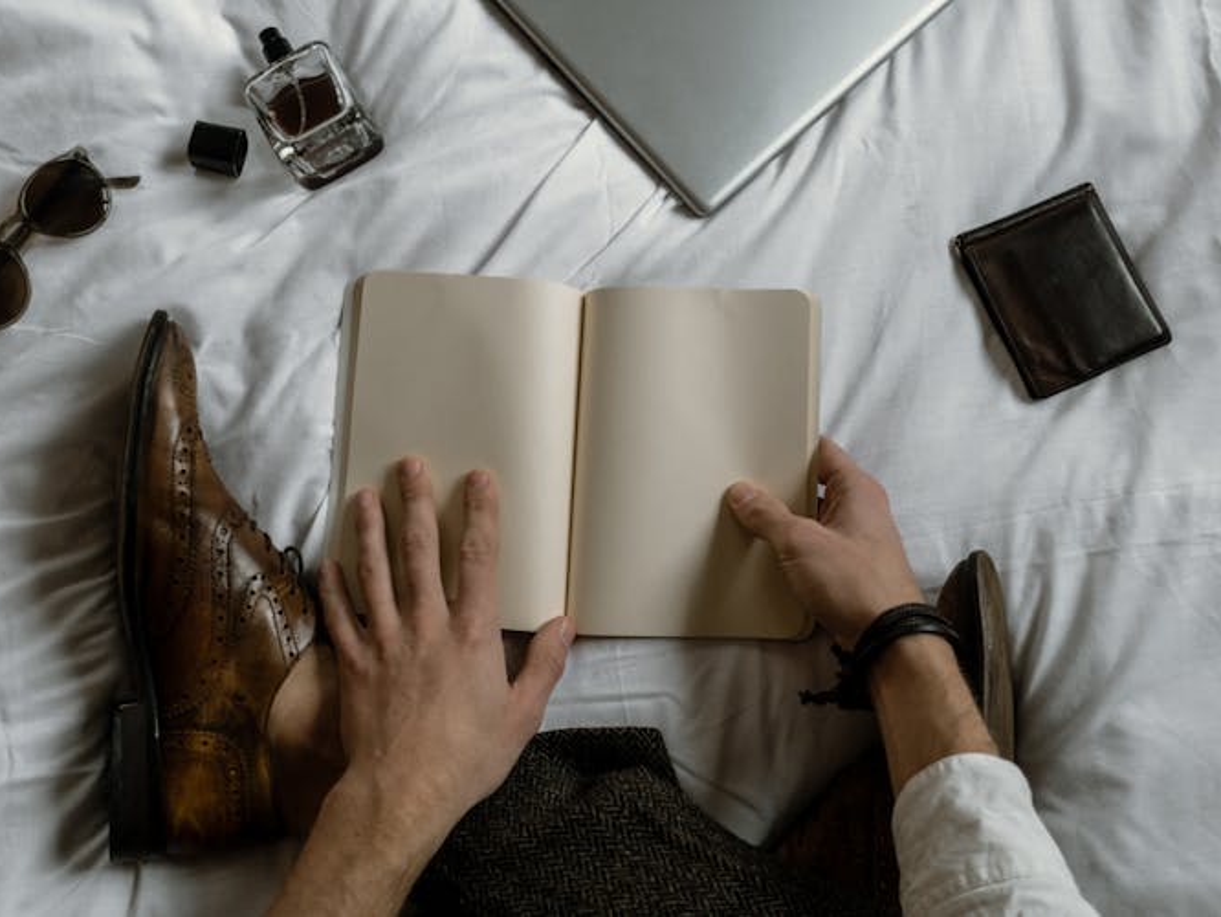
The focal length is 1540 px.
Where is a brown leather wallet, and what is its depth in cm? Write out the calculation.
Position in the image: (1062, 290)
Opposite edges: (1005, 217), (1119, 364)
Apparent span = sqrt((1119 - 1005)^2 + (364 - 217)^2) = 186 px
Actual span ≈ 10.8 cm
Depth = focal length * actual span / apparent span = 1540 * 10.8 / 186 = 89.4 cm
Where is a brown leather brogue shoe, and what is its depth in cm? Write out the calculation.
Position in the image: (193, 631)
Opposite edges: (167, 316), (204, 848)
Apparent span = sqrt((204 - 167)^2 + (848 - 316)^2) = 533 px
Actual span ≈ 29.5 cm
Depth = focal length * actual span / apparent span = 1540 * 29.5 / 533 = 85.2 cm
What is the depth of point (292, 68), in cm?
89.6
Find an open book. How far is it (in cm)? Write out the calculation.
Position in the image: (589, 439)
Opposite edges: (343, 365), (813, 505)
Apparent span = sqrt((813 - 343)^2 + (505 - 365)^2) = 490 px
Actual span ≈ 27.9 cm
Depth = focal length * actual span / apparent span = 1540 * 27.9 / 490 = 87.7 cm
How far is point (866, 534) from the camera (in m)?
0.846
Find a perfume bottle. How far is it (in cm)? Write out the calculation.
Position in the image: (310, 112)
Opposite edges: (263, 32), (347, 171)
Apparent span = sqrt((347 - 263)^2 + (171 - 32)^2) = 162 px
Actual span ≈ 9.5 cm
Depth = focal length * actual span / apparent span = 1540 * 9.5 / 162 = 90.3 cm
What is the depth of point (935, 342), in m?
0.900
